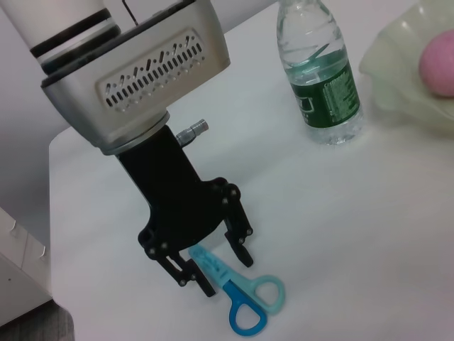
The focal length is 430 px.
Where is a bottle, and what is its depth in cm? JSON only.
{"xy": [319, 79], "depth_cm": 40.0}
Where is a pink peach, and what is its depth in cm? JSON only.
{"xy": [439, 64], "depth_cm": 40.4}
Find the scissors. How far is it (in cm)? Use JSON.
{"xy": [245, 299], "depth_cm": 35.5}
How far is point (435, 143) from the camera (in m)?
0.401
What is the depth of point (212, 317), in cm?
36.5
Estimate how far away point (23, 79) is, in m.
0.728
